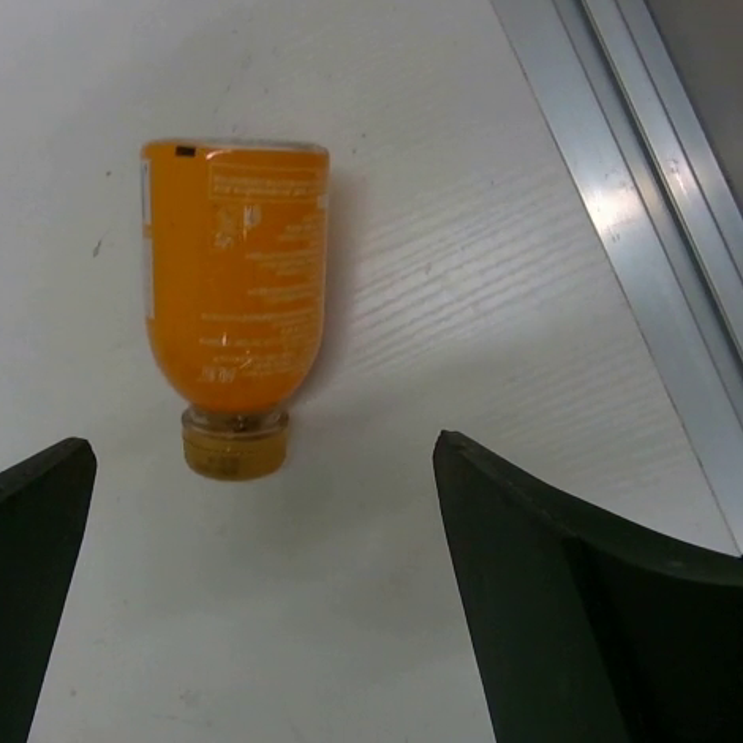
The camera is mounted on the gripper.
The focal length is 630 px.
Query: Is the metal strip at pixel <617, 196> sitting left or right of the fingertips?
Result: Right
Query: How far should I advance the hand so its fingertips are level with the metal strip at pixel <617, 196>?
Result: Approx. 112 millimetres
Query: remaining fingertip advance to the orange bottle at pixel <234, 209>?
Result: Approx. 75 millimetres
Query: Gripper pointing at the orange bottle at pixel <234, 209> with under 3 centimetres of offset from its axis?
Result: Yes
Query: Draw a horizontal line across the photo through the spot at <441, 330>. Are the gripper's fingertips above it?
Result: No
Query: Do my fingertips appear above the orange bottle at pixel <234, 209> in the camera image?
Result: No
